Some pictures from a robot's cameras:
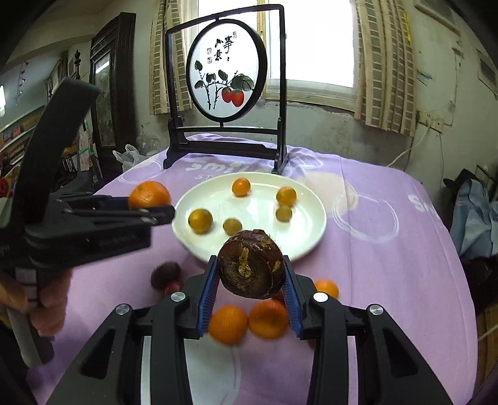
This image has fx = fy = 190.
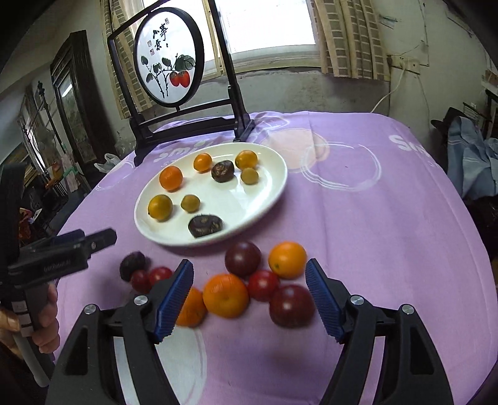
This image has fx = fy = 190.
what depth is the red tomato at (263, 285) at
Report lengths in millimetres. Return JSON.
{"answer_mm": 165}
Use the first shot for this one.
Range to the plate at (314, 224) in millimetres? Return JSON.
{"answer_mm": 302}
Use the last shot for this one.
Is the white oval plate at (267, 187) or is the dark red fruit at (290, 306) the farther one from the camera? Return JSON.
{"answer": "white oval plate"}
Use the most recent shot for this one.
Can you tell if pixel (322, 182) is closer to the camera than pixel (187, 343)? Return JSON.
{"answer": false}
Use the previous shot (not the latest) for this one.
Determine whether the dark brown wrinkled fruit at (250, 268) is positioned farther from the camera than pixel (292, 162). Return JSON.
{"answer": false}
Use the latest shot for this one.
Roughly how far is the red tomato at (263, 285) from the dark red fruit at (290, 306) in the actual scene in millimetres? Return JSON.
{"answer_mm": 35}
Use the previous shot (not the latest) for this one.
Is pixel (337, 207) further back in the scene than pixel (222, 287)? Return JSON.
{"answer": true}
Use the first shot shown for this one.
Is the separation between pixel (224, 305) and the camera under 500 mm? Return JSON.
{"answer": true}
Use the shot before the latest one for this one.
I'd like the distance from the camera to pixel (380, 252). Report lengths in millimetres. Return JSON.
{"answer_mm": 254}
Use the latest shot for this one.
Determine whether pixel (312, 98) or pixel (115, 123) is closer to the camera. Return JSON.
{"answer": "pixel (312, 98)"}
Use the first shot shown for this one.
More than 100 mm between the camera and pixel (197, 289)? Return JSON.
{"answer": false}
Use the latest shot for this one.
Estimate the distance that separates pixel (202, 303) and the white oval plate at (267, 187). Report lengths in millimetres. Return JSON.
{"answer_mm": 191}
